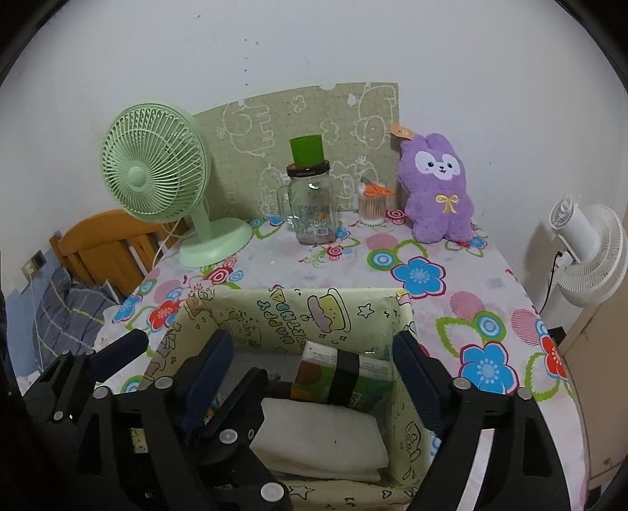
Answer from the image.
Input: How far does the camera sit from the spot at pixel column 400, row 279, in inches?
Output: 13.0 inches
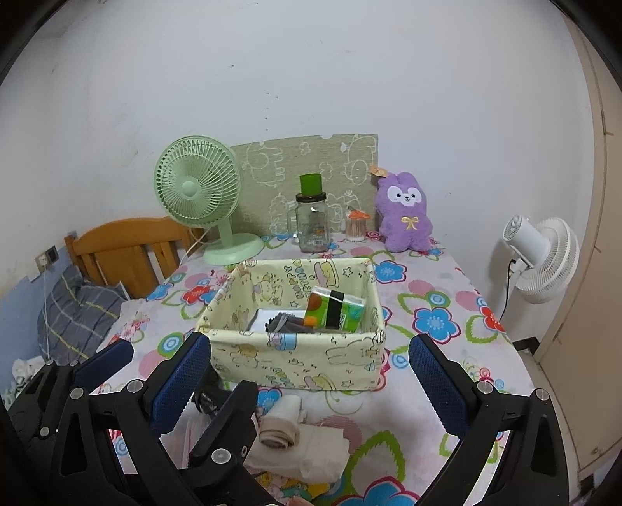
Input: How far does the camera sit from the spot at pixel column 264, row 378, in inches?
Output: 9.9 inches
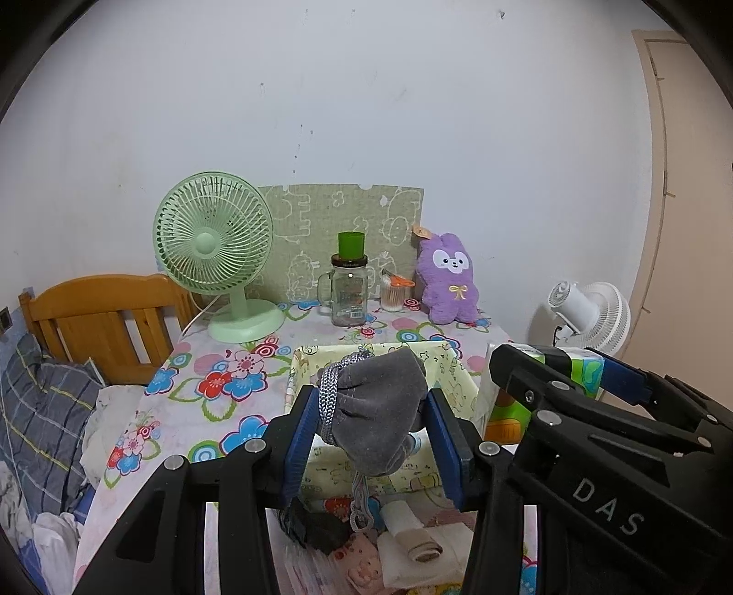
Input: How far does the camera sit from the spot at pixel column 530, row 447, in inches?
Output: 2.3 inches
